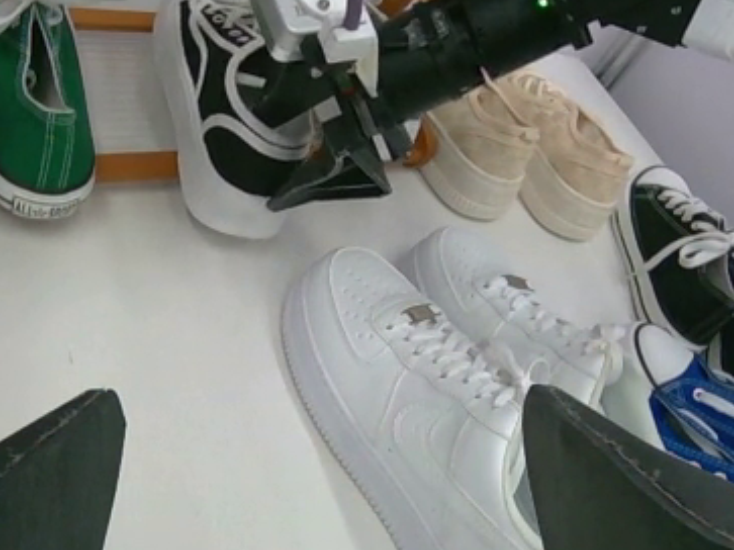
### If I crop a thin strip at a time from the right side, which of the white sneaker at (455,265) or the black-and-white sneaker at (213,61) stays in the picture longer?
the black-and-white sneaker

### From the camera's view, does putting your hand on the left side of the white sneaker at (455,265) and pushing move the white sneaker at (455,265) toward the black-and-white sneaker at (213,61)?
no

